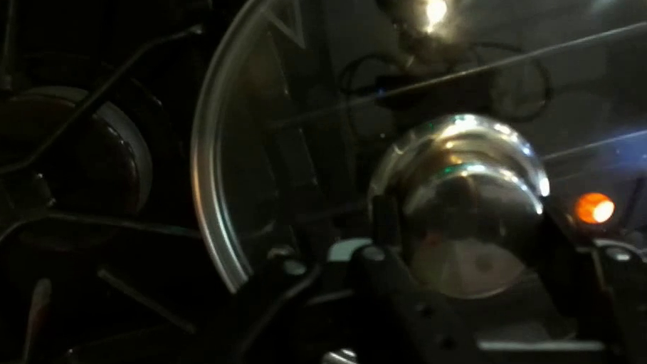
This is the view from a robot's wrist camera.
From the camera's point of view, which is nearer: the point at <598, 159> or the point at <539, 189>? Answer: the point at <539, 189>
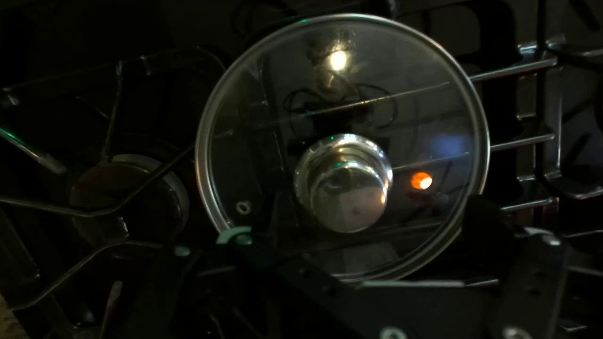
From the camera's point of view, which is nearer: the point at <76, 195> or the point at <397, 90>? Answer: the point at <397, 90>
